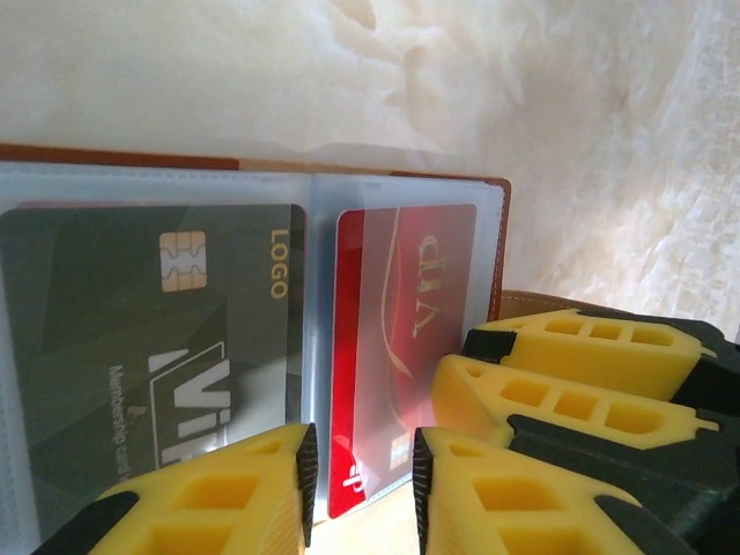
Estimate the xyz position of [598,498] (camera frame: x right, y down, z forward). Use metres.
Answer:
(0.033, 0.030, 0.063)

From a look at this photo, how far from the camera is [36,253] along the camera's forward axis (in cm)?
7.1

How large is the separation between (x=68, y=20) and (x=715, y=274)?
465 millimetres

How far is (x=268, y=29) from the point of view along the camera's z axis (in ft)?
0.314

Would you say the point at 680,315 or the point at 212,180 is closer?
the point at 212,180

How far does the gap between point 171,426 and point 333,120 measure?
7.8cm

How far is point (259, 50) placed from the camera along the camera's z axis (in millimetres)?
96

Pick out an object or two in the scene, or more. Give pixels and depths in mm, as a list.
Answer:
- red VIP card (400,335): 128 mm

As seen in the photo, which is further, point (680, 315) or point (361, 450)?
point (680, 315)

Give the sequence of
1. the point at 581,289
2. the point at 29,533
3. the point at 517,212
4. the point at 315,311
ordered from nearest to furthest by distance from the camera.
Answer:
the point at 29,533
the point at 315,311
the point at 517,212
the point at 581,289

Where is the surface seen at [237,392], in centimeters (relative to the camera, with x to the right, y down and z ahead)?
(-2.7, 2.4, 9.8)

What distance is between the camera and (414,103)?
0.126m

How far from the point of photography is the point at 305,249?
10.2cm

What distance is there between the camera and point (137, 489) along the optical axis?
0.065m

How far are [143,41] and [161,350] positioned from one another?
0.057m

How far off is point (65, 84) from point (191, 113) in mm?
21

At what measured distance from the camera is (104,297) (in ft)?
0.253

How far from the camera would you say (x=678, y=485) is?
0.255 feet
